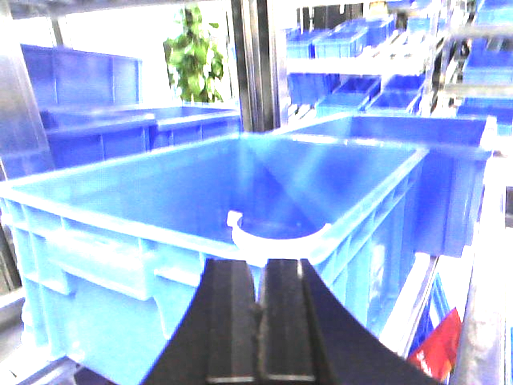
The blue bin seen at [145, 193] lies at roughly 51.4 centimetres from the camera.
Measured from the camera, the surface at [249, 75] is 87.4 centimetres away.
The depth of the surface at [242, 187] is 69.6 centimetres.
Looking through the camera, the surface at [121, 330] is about 30.4 centimetres away.
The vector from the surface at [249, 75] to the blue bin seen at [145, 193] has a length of 45.5 centimetres.
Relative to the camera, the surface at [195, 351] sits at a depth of 7.5 centimetres.
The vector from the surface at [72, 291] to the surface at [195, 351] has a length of 29.4 centimetres.
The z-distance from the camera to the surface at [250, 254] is 22.6 centimetres.
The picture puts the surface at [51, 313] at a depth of 34.8 centimetres.
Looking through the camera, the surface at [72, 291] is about 32.7 centimetres away.
